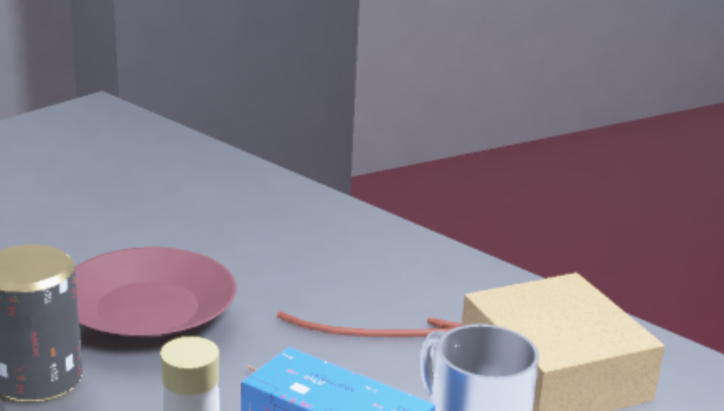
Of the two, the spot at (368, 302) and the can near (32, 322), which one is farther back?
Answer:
The spot at (368, 302).
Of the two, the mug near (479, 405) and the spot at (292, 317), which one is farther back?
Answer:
The spot at (292, 317).
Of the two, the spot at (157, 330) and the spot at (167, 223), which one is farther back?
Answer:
The spot at (167, 223).
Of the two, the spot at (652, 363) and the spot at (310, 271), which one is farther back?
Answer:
The spot at (310, 271).
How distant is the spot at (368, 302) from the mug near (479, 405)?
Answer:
286 mm.
